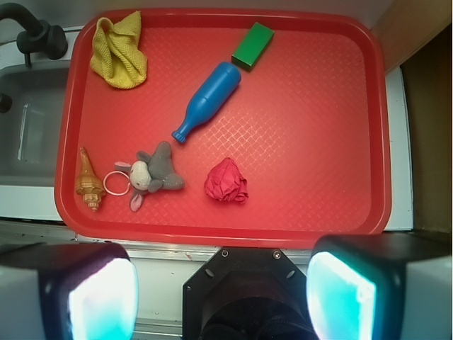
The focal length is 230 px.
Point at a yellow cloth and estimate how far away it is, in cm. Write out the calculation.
Position in the image: (118, 51)
Edge pixels: (113, 23), (122, 89)
Size in the image = sqrt((122 - 113)^2 + (89 - 23)^2) = 67 px
True size ≈ 7.8 cm
Distance from the camera = focal length * true size / size in the image = 230 * 7.8 / 67 = 26.8 cm
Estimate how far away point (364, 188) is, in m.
0.286
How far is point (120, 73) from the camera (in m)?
0.301
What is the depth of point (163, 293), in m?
0.284
